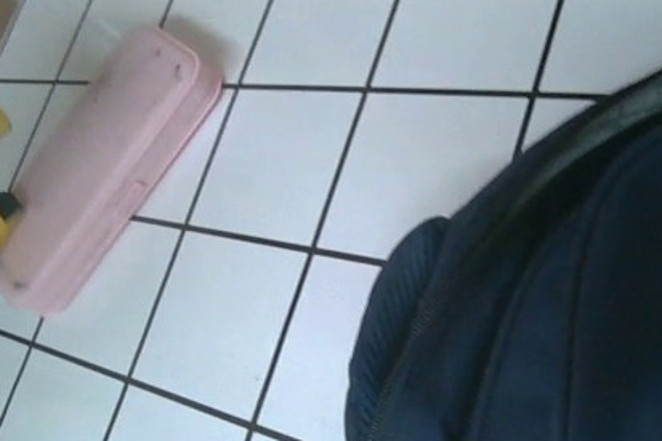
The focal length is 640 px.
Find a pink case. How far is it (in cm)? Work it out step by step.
Position in the image: (108, 153)
Edges: (5, 294), (185, 46)
Apparent size = √((185 - 5)² + (294 - 46)²) = 306 px
Physical size ≈ 20.2 cm
Depth = focal length × physical size / apparent size = 640 × 20.2 / 306 = 42.2 cm
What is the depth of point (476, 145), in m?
0.323
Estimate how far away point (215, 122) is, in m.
0.413
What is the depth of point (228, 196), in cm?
38.8
